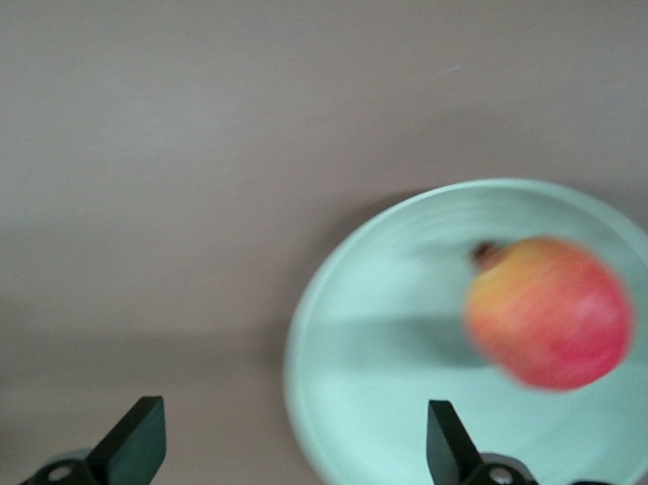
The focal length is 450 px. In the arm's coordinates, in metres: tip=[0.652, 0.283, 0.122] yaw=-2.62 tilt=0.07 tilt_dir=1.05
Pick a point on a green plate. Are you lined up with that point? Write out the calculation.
Green plate: pixel (361, 420)
Where the gripper would land: (320, 322)
Error right in the image ≈ 0.024 m
Error up in the image ≈ -0.067 m
Image right, in the arm's axes = (cos(yaw), sin(yaw)) = (cos(-2.62), sin(-2.62)) = (-0.867, -0.498)
Image up, in the arm's axes = (-sin(yaw), cos(yaw)) = (0.498, -0.867)
Move = error right × image right + error up × image up = 0.024 × (-0.867, -0.498) + (-0.067) × (0.498, -0.867) = (-0.054, 0.046) m
Target = tip + move = (0.652, 0.283) + (-0.054, 0.046) = (0.598, 0.329) m
Distance to move = √((-0.054)² + 0.046²) = 0.071 m
Lined up (within 0.02 m)? 0.071 ≥ 0.02, so no
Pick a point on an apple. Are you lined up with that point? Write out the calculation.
Apple: pixel (548, 312)
Where the gripper would land: (320, 322)
Error right in the image ≈ 0.110 m
Error up in the image ≈ 0.021 m
Image right, in the arm's axes = (cos(yaw), sin(yaw)) = (cos(-2.62), sin(-2.62)) = (-0.867, -0.498)
Image up, in the arm's axes = (-sin(yaw), cos(yaw)) = (0.498, -0.867)
Move = error right × image right + error up × image up = 0.110 × (-0.867, -0.498) + 0.021 × (0.498, -0.867) = (-0.085, -0.073) m
Target = tip + move = (0.652, 0.283) + (-0.085, -0.073) = (0.567, 0.210) m
Distance to move = √((-0.085)² + (-0.073)²) = 0.112 m
Lined up (within 0.02 m)? 0.112 ≥ 0.02, so no
